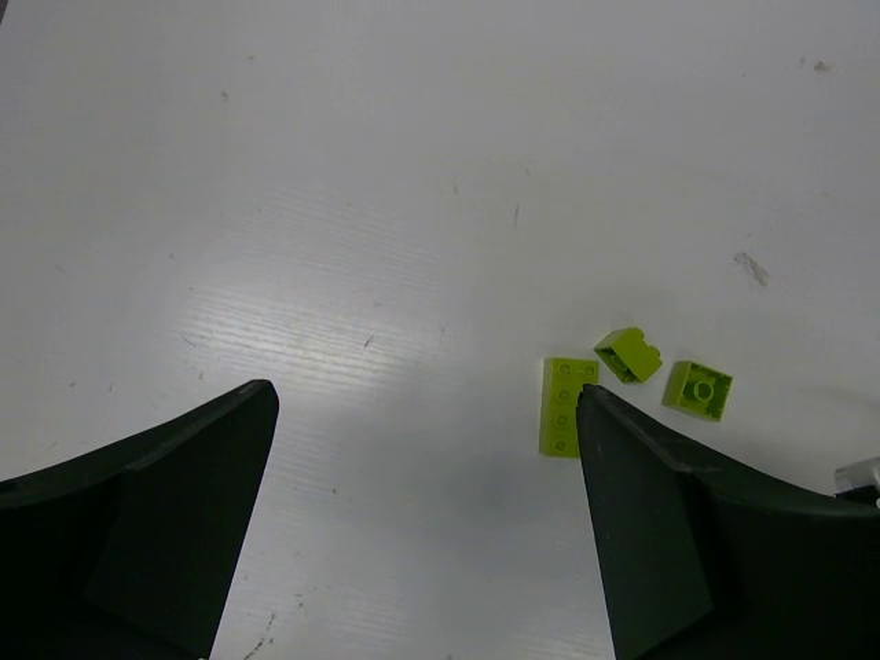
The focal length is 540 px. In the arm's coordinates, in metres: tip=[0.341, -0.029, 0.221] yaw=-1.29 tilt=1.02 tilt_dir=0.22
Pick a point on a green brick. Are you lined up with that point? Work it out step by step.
Green brick: pixel (567, 374)
Where the gripper would land if lowered straight down: (400, 402)
Gap right in the picture ≈ 0.106 m
Gap up in the picture ≈ 0.017 m
Picture right, in the arm's axes = (cos(yaw), sin(yaw)) = (cos(-1.29), sin(-1.29)) = (0.277, -0.961)
Picture up, in the arm's axes = (-sin(yaw), cos(yaw)) = (0.961, 0.277)
Move = gap right × picture right + gap up × picture up = 0.106 × (0.277, -0.961) + 0.017 × (0.961, 0.277) = (0.046, -0.097) m
New position = tip + move = (0.341, -0.029) + (0.046, -0.097) = (0.387, -0.126) m
Length of the move = √(0.046² + (-0.097)²) = 0.107 m
Lined up (within 0.02 m)? 0.107 ≥ 0.02, so no
